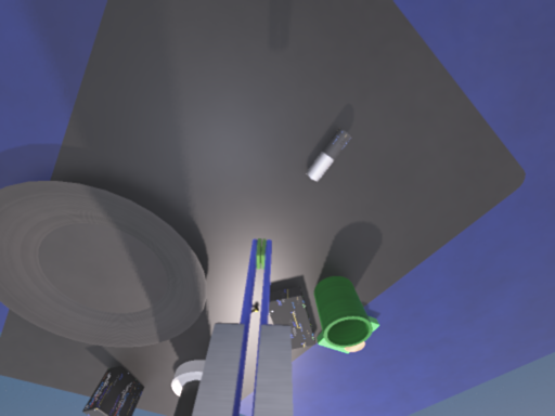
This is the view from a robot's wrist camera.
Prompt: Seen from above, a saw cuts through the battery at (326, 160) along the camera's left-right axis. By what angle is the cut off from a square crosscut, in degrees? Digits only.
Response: 38

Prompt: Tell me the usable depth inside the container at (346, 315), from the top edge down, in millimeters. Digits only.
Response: 54

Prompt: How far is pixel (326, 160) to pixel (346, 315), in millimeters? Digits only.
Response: 164

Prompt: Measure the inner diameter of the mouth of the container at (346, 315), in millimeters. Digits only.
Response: 47

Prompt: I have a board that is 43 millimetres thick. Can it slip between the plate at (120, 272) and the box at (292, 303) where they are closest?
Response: yep

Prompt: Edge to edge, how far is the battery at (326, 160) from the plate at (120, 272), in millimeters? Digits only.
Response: 142

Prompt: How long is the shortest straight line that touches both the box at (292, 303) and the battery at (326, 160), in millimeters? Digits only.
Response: 149

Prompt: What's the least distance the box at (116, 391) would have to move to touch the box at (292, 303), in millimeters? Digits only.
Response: 269

